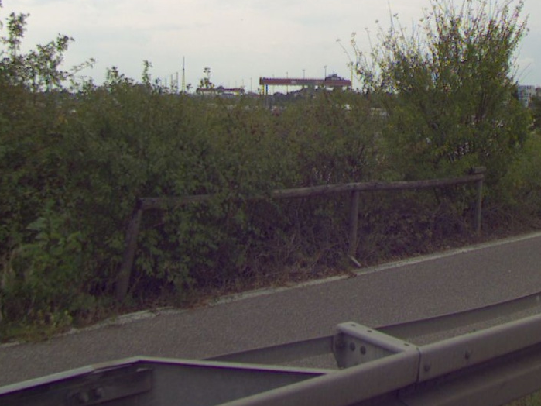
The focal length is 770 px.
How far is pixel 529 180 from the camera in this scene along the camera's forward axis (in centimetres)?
1072

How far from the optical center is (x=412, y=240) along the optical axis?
792cm

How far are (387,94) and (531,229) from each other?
245 cm

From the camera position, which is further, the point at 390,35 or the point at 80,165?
the point at 390,35

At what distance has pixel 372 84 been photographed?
903 cm

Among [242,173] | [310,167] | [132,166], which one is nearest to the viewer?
[132,166]

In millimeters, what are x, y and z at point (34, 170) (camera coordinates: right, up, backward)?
(-1740, 239, -5759)

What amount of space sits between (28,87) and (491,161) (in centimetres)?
571

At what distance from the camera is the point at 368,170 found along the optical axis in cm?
783

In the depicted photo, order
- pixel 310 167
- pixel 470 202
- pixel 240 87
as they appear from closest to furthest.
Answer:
pixel 240 87
pixel 310 167
pixel 470 202

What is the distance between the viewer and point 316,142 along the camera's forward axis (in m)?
6.92

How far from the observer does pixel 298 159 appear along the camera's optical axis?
23.0 feet

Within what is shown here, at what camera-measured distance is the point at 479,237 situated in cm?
873

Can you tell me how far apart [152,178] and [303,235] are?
75.3 inches

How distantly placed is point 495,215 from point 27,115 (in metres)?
5.95

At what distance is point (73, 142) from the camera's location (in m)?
5.53

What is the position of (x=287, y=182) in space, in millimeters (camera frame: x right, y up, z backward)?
(158, 173, -6650)

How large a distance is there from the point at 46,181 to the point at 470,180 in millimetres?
5100

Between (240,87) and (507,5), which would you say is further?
(507,5)

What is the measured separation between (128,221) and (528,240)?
5.12 metres

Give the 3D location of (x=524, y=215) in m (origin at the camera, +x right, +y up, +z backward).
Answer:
(3.32, -0.16, -9.97)

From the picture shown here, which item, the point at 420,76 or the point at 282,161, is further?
the point at 420,76

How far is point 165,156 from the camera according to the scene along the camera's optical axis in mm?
5658
